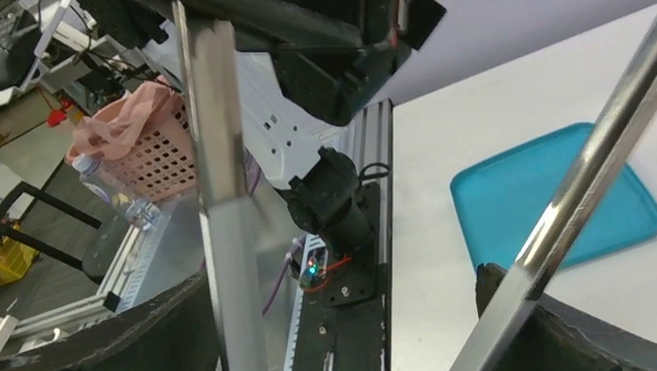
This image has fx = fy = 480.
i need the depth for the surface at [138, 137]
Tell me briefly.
35.1 in.

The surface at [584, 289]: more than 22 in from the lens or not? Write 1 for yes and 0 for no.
0

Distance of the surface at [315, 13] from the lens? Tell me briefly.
Approximately 5.0 in.

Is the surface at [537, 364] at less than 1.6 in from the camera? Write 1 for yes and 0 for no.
0

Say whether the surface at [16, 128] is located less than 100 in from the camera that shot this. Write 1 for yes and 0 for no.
0

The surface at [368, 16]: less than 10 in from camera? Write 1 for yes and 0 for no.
1

